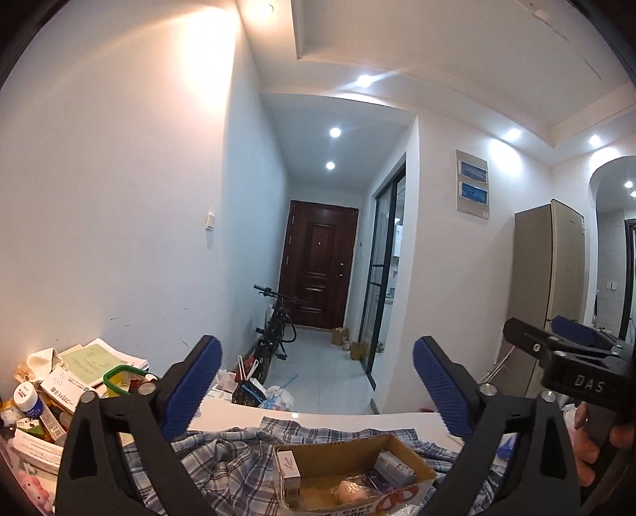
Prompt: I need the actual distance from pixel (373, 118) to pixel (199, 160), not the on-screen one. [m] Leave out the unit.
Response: 1.484

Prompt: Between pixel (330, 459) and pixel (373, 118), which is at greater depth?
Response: pixel (373, 118)

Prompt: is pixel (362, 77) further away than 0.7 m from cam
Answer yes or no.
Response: yes

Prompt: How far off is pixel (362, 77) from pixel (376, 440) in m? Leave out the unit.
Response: 1.964

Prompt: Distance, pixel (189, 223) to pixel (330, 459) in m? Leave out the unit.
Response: 1.127

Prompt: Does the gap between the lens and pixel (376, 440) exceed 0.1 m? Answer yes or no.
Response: yes

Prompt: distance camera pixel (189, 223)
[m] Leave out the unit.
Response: 1.063

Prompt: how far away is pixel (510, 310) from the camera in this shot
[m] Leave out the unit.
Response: 1.485

